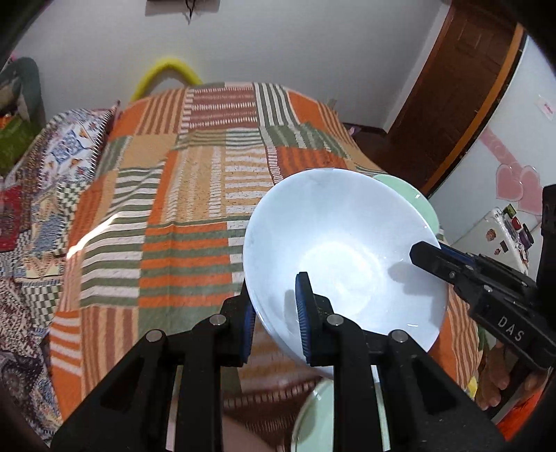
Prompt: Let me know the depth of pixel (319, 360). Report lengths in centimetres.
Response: ~6.5 cm

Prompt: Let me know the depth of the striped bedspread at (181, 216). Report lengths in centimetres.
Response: ~27.8 cm

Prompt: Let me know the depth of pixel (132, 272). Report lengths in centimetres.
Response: ~21.5 cm

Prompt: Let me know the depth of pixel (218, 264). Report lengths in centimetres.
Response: ~24.6 cm

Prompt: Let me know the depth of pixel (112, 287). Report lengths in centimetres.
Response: ~19.5 cm

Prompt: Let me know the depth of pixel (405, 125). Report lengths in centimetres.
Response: ~172.5 cm

